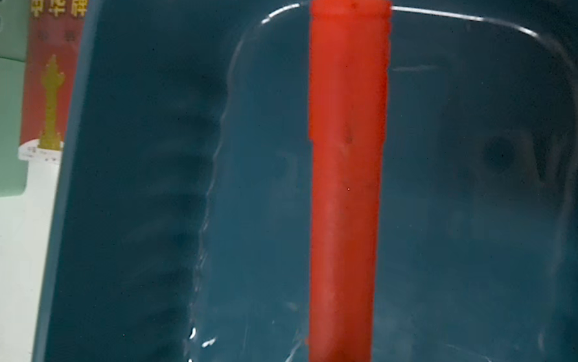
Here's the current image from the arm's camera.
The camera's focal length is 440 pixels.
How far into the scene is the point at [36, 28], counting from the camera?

From the viewpoint of this photo, the point at [36, 28] is 22.4 cm away.

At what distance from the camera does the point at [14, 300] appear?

Relative to the camera, the point at [14, 300] sits at a depth of 26.4 cm.

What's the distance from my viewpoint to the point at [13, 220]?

The camera is separated from the point at [13, 220] by 26.3 cm.

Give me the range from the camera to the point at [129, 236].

From the look of it, the point at [129, 236] is 16.8 cm from the camera.

